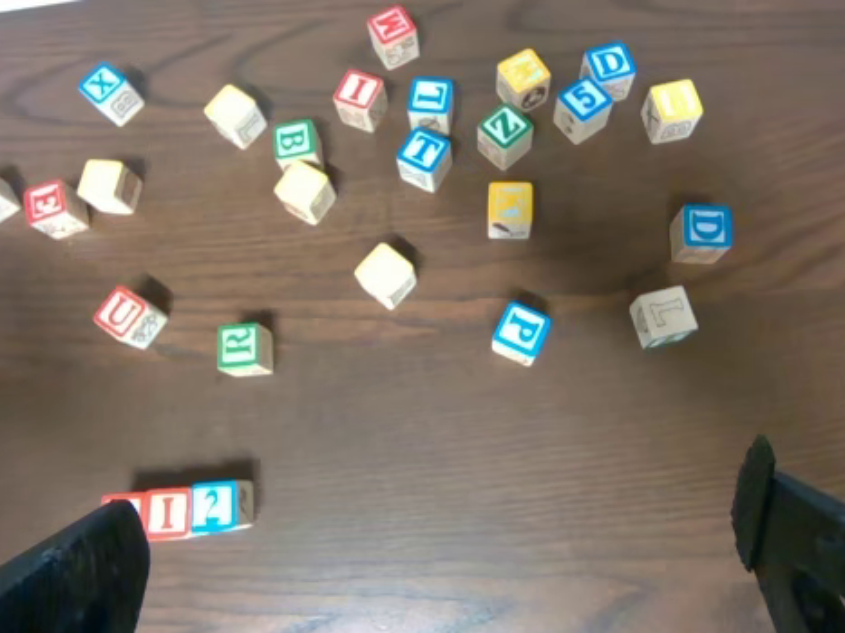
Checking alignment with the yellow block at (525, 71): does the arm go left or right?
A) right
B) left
A)
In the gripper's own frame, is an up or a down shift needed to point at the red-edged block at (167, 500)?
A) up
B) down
B)
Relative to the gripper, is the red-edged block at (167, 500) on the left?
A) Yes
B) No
A)
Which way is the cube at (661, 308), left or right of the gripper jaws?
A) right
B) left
A)
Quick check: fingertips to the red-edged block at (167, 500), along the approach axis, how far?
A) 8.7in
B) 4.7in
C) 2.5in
A)
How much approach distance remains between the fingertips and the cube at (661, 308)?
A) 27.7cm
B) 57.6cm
A)
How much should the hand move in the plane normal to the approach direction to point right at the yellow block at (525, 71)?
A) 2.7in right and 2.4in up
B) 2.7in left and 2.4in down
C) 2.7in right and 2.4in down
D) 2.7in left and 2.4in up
A)
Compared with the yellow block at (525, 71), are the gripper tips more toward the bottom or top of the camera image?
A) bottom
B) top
A)
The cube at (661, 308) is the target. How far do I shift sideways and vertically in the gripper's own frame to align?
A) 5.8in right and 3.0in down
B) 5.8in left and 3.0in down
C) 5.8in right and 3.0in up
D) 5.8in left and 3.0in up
A)
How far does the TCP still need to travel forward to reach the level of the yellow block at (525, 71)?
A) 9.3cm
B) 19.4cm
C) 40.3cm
C)
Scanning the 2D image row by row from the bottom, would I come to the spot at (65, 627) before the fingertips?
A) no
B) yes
B)
